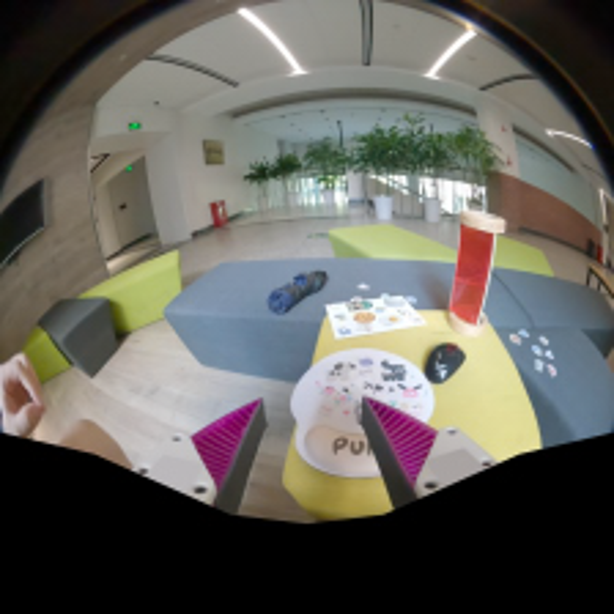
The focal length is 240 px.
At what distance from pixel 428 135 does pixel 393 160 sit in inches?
34.88

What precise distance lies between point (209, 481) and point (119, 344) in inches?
70.33

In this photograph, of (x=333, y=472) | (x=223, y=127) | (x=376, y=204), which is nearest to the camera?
(x=333, y=472)

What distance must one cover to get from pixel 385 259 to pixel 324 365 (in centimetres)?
71.1

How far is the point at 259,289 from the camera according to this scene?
0.858 metres

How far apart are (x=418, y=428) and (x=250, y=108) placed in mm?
7022

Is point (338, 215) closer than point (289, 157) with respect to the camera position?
Yes

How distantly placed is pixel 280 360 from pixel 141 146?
555.7 centimetres

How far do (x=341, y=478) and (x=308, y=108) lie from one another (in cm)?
664.6

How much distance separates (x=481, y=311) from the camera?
1.309ft

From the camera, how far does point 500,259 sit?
3.038 ft

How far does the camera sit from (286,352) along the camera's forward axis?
0.782 metres

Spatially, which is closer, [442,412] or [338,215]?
[442,412]

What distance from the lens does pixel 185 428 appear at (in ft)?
2.426

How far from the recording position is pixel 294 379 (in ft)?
2.973

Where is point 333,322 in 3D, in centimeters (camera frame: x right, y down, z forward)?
(5.7, 3.5, 53.6)

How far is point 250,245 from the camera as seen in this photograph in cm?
315.6

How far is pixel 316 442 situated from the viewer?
27.7 cm

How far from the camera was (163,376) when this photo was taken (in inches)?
39.42

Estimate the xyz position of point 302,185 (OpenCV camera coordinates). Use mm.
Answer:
(-122, -3236, 5835)

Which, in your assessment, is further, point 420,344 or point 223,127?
point 223,127

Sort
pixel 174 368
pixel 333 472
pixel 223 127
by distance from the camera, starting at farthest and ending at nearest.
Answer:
1. pixel 223 127
2. pixel 174 368
3. pixel 333 472

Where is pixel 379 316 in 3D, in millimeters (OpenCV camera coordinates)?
(165, 23, 533)
